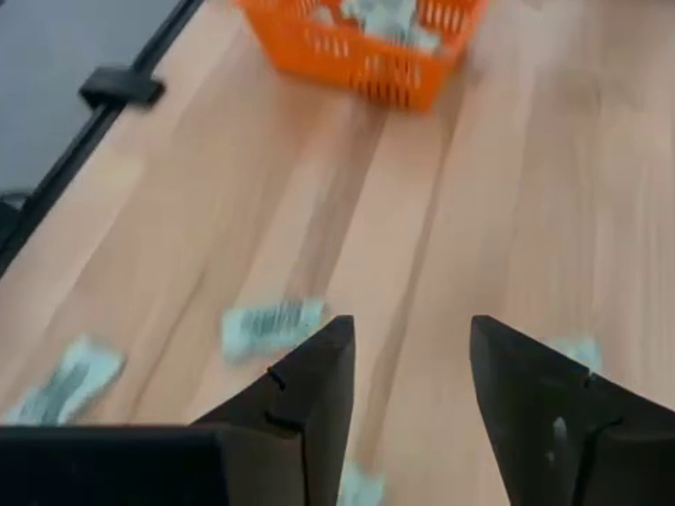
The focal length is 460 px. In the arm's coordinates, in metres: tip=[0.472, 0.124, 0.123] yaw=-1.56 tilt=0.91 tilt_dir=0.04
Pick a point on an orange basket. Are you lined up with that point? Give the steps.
Orange basket: at (328, 54)
Spot straight below the gripper: (399, 432)
Error right in the picture ~ -0.040 m
Error up in the picture ~ 0.228 m
Picture right, in the arm's axes = (cos(yaw), sin(yaw)) = (cos(-1.56), sin(-1.56)) = (0.011, -1.000)
Picture up, in the arm's axes = (-sin(yaw), cos(yaw)) = (1.000, 0.011)
Move = error right * picture right + error up * picture up = -0.040 * (0.011, -1.000) + 0.228 * (1.000, 0.011) = (0.228, 0.043) m
Target = tip + move = (0.472, 0.124) + (0.228, 0.043) = (0.700, 0.167) m
Distance to move = sqrt(0.228**2 + 0.043**2) = 0.232 m
Lined up (within 0.02 m)? 0.232 >= 0.02, so no
